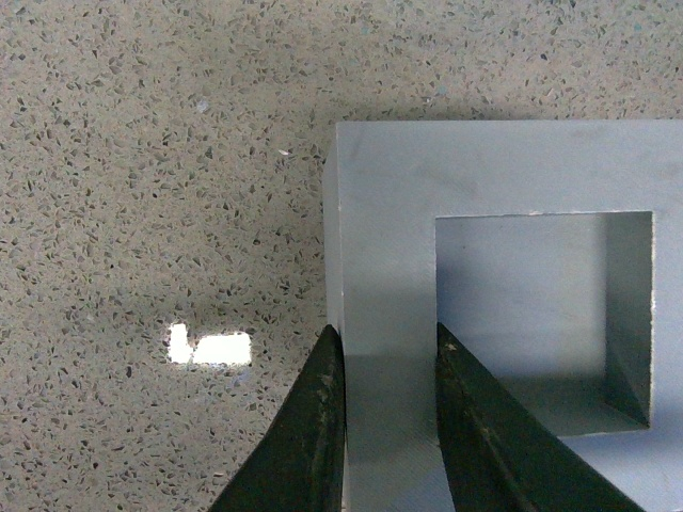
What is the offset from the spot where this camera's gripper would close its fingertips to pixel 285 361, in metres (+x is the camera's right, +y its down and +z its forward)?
(-0.032, 0.020, 0.062)

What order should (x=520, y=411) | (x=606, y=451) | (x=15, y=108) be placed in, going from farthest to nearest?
(x=15, y=108) > (x=606, y=451) > (x=520, y=411)

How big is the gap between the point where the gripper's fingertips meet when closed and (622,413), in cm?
6.1

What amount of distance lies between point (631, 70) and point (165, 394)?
0.751 ft

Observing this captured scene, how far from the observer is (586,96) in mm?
175

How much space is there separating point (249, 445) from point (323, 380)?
104 millimetres

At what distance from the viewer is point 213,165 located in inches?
6.21

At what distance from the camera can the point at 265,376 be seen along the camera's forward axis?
163mm

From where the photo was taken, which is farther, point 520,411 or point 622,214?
point 622,214

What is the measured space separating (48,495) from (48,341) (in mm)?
57

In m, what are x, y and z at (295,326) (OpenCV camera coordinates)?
(-0.018, 0.025, 0.164)

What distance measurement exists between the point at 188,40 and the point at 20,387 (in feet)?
0.462

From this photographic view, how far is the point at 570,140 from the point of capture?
90mm

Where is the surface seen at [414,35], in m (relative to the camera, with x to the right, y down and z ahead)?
(0.029, -0.089, 0.165)

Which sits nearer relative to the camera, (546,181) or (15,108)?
(546,181)

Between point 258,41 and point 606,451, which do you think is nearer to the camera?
point 606,451

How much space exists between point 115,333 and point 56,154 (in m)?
0.068

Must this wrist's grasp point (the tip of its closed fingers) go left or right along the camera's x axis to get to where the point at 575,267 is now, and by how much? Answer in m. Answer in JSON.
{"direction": "right", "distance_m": 0.048}

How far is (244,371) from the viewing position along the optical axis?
16.2 centimetres

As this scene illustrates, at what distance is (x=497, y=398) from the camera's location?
2.91 inches

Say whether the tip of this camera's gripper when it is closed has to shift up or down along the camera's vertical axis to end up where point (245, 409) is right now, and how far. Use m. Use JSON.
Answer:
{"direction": "down", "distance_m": 0.038}

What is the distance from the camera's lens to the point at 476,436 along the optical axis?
0.236 feet

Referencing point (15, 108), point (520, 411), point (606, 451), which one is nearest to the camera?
point (520, 411)

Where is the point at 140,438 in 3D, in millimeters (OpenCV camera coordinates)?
(-75, 66, 159)

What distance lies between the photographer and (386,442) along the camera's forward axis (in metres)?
0.088

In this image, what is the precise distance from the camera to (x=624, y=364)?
0.336 ft

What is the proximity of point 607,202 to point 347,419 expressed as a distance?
73mm
